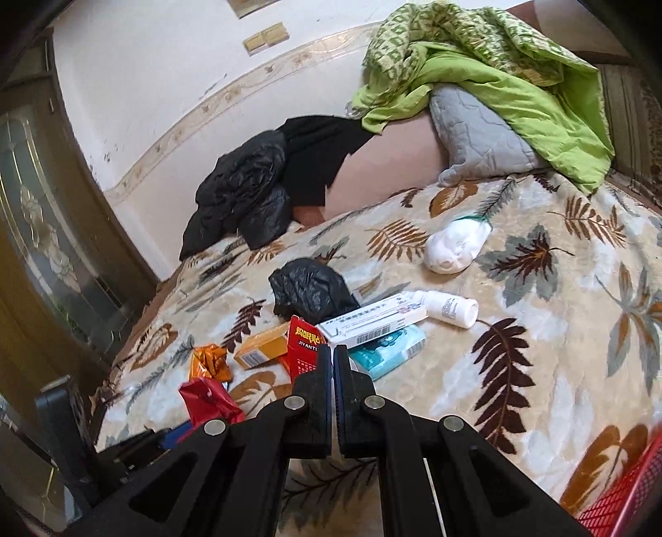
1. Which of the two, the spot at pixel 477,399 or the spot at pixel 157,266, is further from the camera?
the spot at pixel 157,266
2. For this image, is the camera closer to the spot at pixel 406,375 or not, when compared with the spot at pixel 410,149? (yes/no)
yes
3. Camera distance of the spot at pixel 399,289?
32.4 cm
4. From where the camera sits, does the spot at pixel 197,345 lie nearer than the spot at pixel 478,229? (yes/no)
no
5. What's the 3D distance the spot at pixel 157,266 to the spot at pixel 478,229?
135.6 cm
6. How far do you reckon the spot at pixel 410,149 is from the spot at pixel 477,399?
63.0 cm
